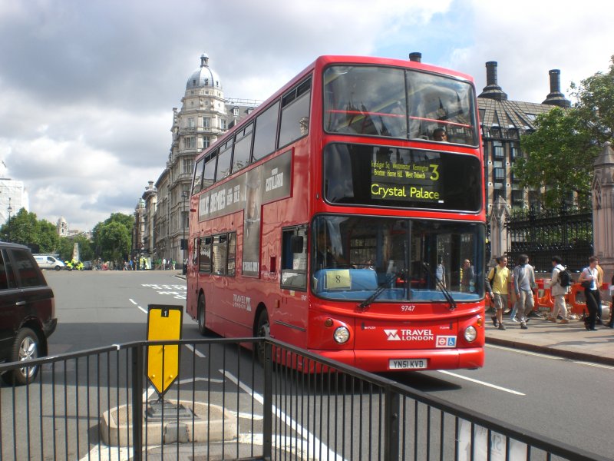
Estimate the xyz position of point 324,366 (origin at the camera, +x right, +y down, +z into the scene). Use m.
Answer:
(0.10, 0.82, 4.04)

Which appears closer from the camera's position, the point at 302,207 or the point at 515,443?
the point at 515,443

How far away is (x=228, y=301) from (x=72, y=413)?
26.0 ft

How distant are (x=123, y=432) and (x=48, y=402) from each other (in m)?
0.79

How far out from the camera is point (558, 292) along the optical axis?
57.9 ft

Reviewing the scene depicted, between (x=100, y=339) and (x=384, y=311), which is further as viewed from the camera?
(x=100, y=339)

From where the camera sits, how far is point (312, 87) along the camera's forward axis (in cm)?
886

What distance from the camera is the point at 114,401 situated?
7.24 m

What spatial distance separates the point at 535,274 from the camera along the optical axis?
77.6 ft

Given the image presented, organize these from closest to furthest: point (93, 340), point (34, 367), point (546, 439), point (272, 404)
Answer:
1. point (546, 439)
2. point (34, 367)
3. point (272, 404)
4. point (93, 340)

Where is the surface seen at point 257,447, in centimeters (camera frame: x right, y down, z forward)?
(-42, 182, 561)

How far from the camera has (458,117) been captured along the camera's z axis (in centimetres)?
920

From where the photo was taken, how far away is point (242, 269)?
38.4 feet

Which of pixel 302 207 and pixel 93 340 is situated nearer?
pixel 302 207

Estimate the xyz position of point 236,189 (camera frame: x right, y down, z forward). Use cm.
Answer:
(-130, -76, 1235)

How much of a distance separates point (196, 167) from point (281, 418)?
12.6 m

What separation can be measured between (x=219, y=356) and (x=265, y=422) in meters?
0.83

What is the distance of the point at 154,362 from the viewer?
584 centimetres

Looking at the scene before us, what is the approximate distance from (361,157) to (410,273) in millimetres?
1610

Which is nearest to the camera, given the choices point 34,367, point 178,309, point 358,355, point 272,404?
point 34,367

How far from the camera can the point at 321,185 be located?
8375mm

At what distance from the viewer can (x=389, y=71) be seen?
9.03 m

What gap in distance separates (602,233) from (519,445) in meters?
18.7
